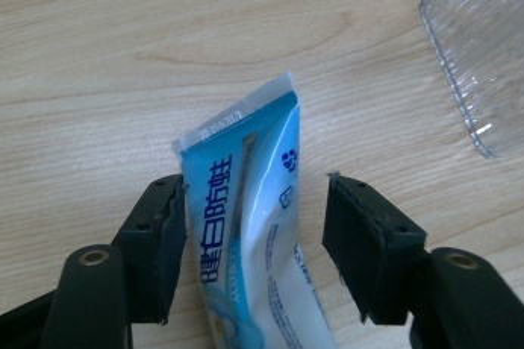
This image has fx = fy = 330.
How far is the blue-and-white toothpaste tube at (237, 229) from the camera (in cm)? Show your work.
Real span ~ 3.4 cm
Endpoints: (190, 238), (297, 220)
Span in pixels = sqrt((297 - 190)**2 + (238 - 220)**2) = 109 px
Distance = focal length * real span / span in pixels = 330 * 3.4 / 109 = 10.3 cm
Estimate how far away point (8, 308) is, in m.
0.121
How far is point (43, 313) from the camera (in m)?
0.065
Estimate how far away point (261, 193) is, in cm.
9.1
